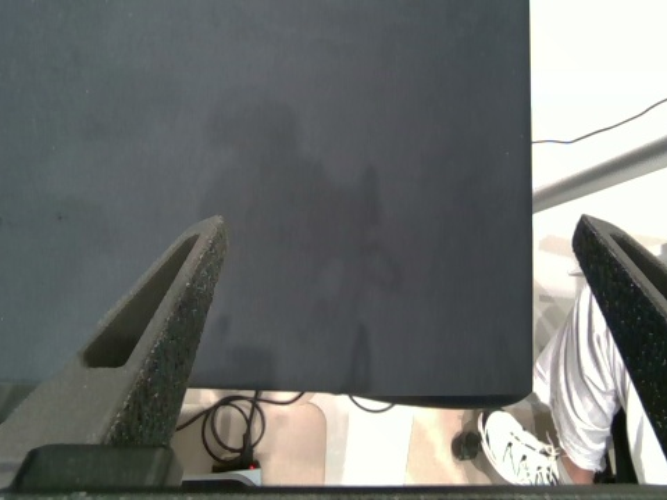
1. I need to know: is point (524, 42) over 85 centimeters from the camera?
no
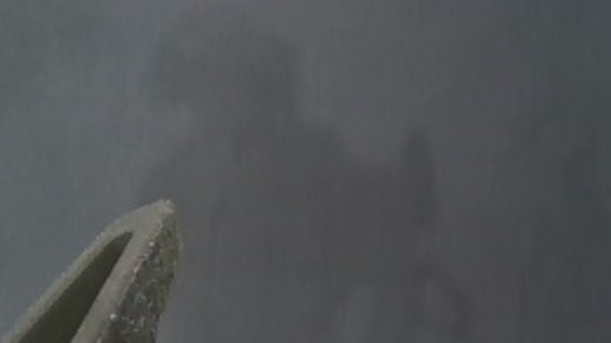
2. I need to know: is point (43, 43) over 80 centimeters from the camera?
no
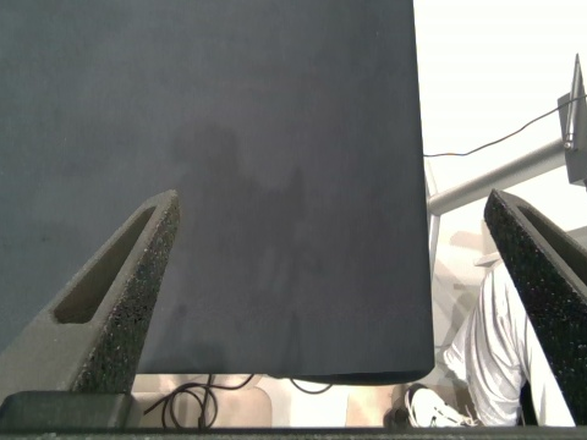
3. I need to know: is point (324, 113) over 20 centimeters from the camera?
yes
